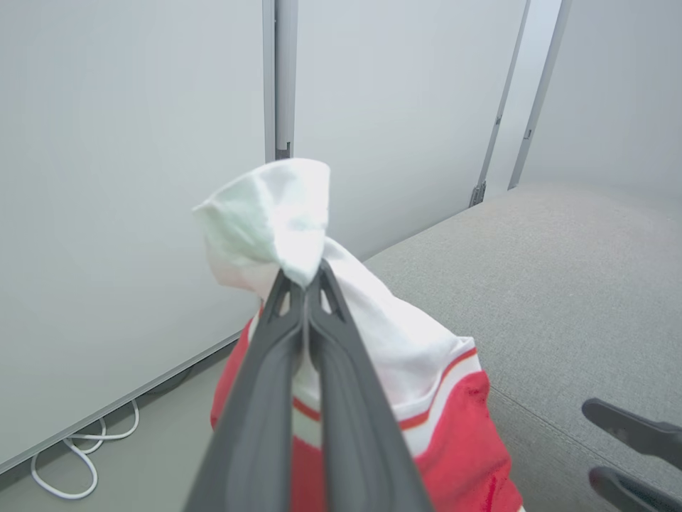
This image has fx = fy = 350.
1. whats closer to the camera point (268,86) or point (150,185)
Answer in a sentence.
It looks like point (150,185) is nearer.
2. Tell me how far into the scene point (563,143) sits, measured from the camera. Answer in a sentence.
It's about 1.286 m away.
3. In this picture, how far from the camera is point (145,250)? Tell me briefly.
0.563 m.
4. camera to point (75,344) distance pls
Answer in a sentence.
It's 0.532 m away.
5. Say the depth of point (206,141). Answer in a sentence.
I'd say 0.574 m.
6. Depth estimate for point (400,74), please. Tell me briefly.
Close to 0.869 m.
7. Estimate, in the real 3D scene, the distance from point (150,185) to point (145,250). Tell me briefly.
Approximately 0.112 m.
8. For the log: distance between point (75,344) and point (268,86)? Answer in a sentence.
The distance is about 0.559 m.
